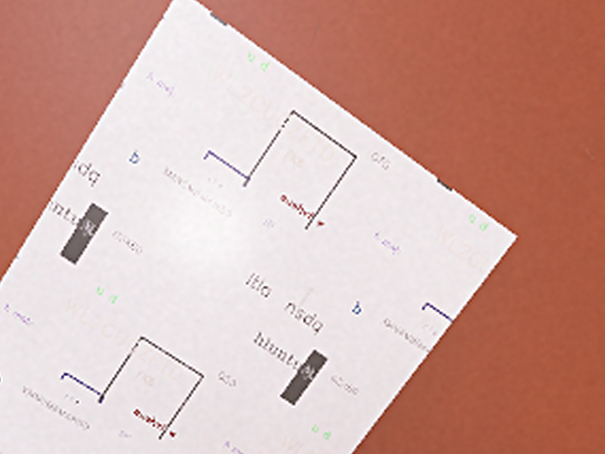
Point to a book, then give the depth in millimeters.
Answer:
(192,336), 223 millimeters

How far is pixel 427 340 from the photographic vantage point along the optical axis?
239 millimetres

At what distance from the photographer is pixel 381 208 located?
0.23 meters

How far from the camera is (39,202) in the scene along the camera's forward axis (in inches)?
8.66

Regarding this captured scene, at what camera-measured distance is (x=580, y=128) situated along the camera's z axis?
25.4cm

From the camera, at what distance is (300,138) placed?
22.6 centimetres

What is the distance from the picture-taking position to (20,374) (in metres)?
0.21
